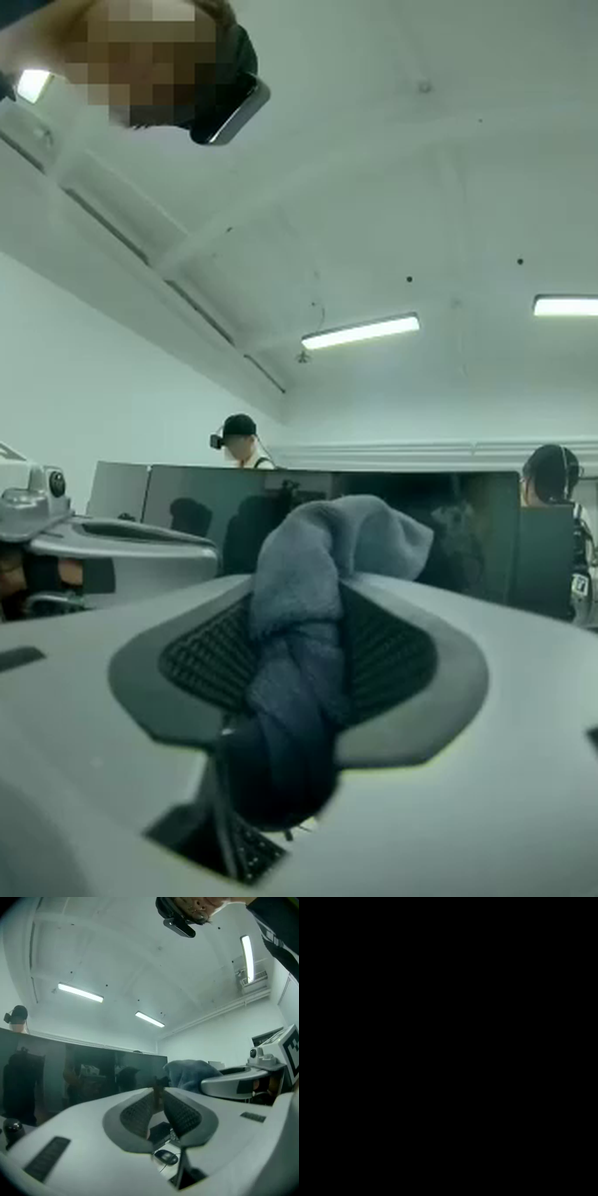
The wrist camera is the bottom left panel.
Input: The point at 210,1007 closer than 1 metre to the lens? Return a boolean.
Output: false
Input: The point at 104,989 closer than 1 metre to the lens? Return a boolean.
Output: false
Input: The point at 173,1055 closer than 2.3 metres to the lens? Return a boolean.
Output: false
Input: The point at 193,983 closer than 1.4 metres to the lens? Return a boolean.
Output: false
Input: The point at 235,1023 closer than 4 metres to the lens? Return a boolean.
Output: true
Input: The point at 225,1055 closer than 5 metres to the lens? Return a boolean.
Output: true
